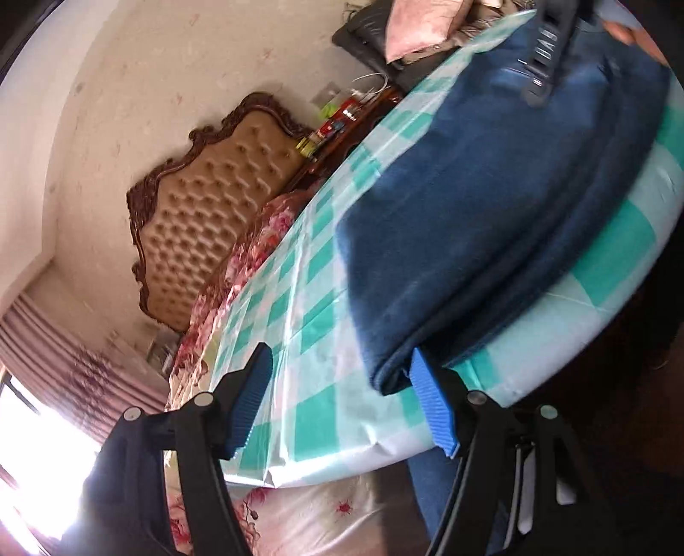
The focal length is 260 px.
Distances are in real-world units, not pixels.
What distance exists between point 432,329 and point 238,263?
4.497 feet

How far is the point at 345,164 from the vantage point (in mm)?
559

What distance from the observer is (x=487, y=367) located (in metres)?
0.10

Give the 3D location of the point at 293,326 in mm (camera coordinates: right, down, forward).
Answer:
(-58, 56, 311)

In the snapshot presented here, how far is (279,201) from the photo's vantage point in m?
1.30

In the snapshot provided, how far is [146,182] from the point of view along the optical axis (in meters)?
1.37

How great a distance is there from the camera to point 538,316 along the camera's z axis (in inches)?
3.56

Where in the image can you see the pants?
(492, 214)

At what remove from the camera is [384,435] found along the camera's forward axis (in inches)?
4.88

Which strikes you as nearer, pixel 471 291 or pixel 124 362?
pixel 471 291

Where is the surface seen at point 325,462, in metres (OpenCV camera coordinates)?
(-0.010, 0.121, 0.145)

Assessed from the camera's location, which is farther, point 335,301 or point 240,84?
point 240,84

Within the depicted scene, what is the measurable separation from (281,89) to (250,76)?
21.9 centimetres

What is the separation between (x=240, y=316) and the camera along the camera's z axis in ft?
1.88

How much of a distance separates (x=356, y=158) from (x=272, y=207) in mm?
937

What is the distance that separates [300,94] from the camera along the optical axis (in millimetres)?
1252

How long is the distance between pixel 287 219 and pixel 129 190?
1.39 m

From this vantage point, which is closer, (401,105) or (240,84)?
(401,105)
